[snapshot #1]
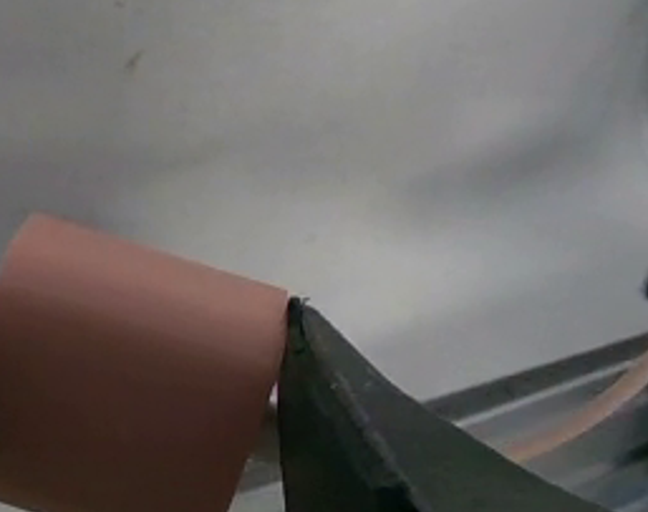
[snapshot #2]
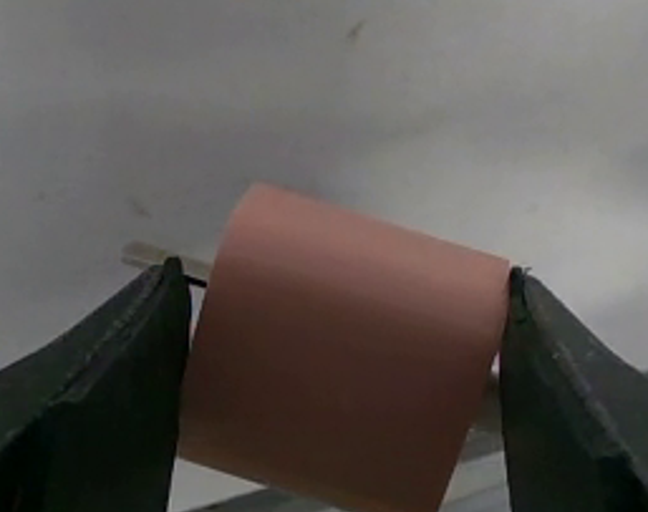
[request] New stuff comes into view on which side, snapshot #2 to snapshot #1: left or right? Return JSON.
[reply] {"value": "right"}
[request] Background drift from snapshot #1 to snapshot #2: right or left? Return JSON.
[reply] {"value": "right"}
